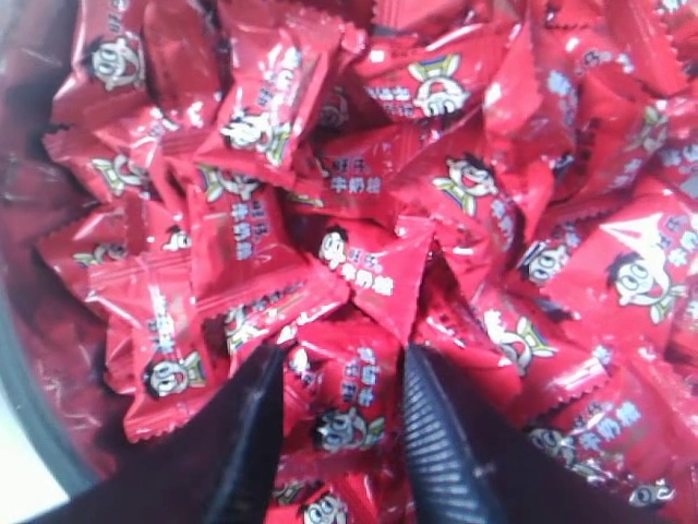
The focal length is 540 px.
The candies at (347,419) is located 0.9 centimetres from the end effector's fingertips.
